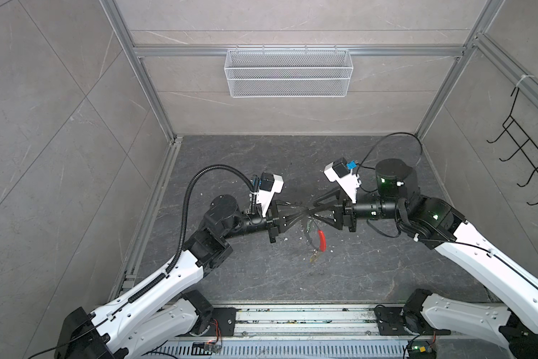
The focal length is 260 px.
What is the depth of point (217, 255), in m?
0.542
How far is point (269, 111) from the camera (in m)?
1.165
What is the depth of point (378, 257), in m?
0.877
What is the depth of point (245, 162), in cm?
112.9
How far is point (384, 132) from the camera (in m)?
1.249
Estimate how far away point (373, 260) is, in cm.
86.7
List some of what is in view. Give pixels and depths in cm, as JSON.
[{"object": "aluminium base rail", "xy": [308, 321], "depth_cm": 76.7}, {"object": "white wire mesh basket", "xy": [245, 70], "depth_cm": 91.9}]
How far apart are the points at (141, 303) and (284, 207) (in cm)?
31.6
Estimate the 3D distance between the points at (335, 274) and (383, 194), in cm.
44.8
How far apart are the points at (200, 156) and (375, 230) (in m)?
0.827
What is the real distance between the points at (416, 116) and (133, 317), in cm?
122.8
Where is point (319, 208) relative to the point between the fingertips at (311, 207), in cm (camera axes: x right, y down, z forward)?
1.5, -0.7, -4.0
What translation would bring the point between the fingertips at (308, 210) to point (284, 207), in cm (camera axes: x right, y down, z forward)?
-5.6, -1.3, -2.6
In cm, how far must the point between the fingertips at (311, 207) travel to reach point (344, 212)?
9.9
